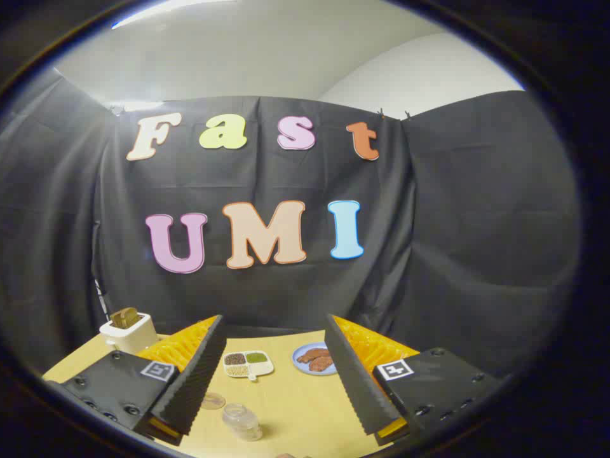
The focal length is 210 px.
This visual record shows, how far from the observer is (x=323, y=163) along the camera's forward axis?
3.044 ft

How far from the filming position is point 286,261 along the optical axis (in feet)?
2.871

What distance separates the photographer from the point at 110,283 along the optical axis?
69.1 cm

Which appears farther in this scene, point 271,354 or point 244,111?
point 244,111

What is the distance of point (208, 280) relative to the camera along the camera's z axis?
0.813 m

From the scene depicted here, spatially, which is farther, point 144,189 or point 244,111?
point 244,111

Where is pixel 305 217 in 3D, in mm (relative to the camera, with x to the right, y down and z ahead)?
(5, -58, 900)

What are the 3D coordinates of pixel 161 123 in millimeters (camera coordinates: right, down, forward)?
(-739, -672, 777)

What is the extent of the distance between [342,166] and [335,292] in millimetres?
673

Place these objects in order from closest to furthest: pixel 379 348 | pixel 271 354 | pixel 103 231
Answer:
pixel 379 348
pixel 271 354
pixel 103 231

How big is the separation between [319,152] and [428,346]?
1.214 m

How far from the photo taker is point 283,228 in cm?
87.8

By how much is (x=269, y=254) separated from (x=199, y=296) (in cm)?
38.8

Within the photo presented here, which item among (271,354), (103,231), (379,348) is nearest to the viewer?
(379,348)

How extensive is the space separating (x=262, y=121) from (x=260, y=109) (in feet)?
0.323

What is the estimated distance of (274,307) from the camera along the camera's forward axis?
85.9 centimetres

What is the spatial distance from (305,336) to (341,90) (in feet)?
7.503

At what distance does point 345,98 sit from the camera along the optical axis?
156.2 centimetres

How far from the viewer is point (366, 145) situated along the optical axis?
0.975m

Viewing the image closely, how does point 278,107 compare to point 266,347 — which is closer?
point 266,347

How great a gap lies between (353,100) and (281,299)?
6.017 feet

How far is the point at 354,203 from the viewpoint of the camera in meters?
0.937

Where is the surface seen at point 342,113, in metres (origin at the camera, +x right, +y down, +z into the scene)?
(0.222, -0.724, 0.968)
